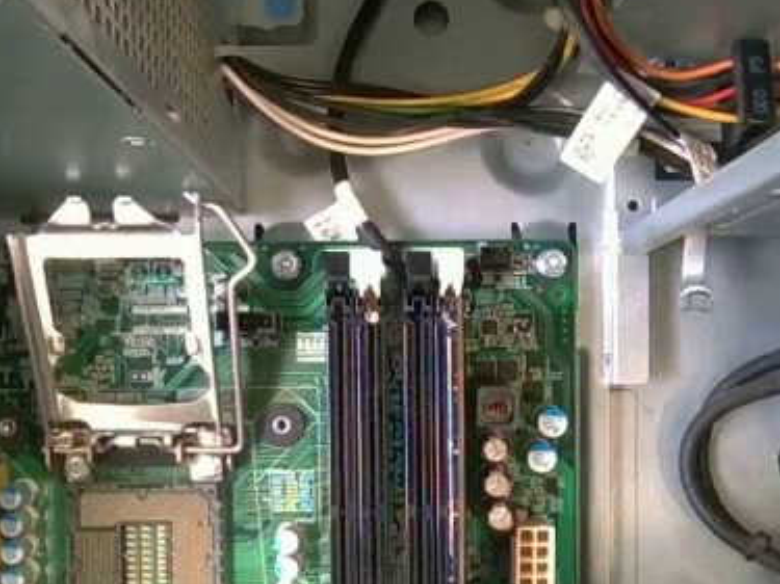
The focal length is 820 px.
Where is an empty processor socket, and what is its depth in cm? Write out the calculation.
Position in the image: (138, 562)
Edge pixels: (73, 561), (221, 561)
Apparent span = 221 - 73 = 148 px
Real span ≈ 4.0 cm
Distance from the camera = focal length × real span / apparent span = 820 × 4.0 / 148 = 22.2 cm
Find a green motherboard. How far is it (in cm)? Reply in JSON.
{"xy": [271, 491], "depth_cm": 22.5}
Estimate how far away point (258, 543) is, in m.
0.226
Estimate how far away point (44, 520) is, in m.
0.223
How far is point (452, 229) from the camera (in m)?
0.234
